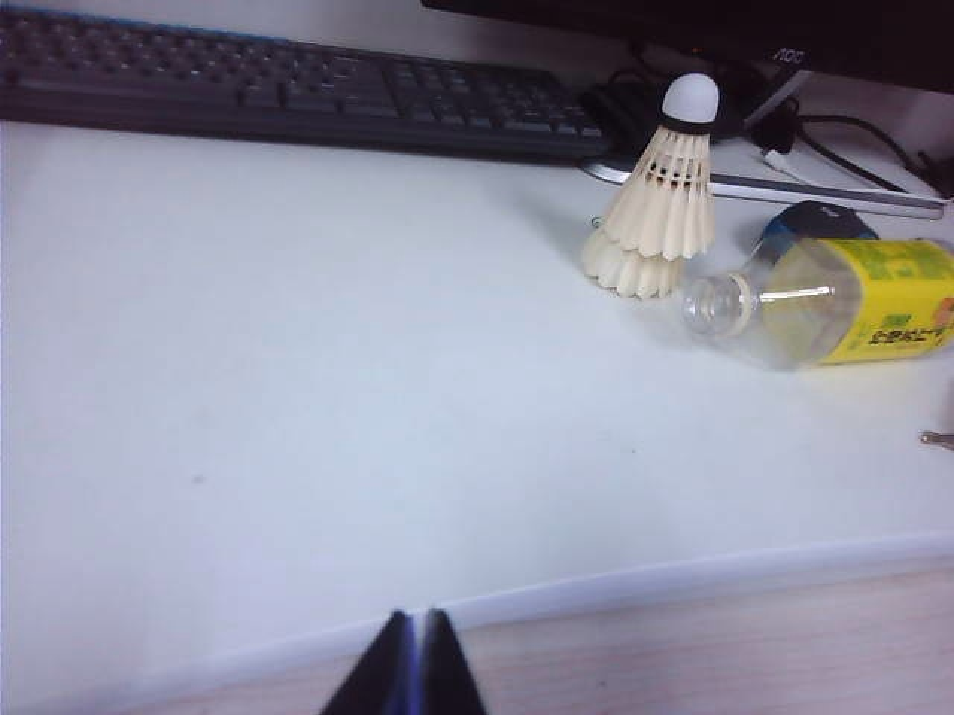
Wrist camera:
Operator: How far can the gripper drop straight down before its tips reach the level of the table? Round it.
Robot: 4 in.
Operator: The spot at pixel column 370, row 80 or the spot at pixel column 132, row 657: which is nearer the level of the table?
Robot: The spot at pixel column 132, row 657.
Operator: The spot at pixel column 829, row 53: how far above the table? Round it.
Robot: 4 in.
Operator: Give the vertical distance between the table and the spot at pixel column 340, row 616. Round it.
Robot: 0 in.
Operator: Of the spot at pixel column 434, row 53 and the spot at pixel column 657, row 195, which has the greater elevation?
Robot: The spot at pixel column 657, row 195.
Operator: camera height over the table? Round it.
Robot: 8 in.
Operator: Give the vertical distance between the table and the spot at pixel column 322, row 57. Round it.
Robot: 1 in.
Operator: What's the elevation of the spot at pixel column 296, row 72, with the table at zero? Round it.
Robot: 1 in.
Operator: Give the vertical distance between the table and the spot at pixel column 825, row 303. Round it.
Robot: 2 in.
